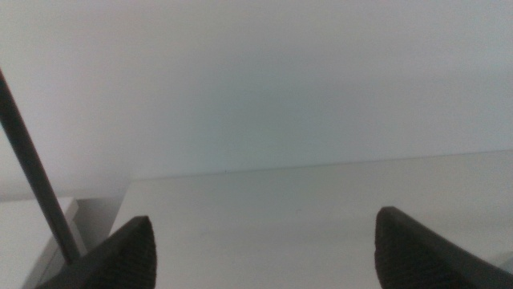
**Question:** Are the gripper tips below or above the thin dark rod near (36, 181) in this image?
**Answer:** Below.

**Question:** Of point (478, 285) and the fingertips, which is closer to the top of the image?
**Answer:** The fingertips.

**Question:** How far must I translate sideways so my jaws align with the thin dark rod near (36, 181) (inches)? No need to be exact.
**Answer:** Left: 10 inches.

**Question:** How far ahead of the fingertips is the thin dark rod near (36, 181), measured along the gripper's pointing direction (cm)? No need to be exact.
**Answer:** 26 centimeters.

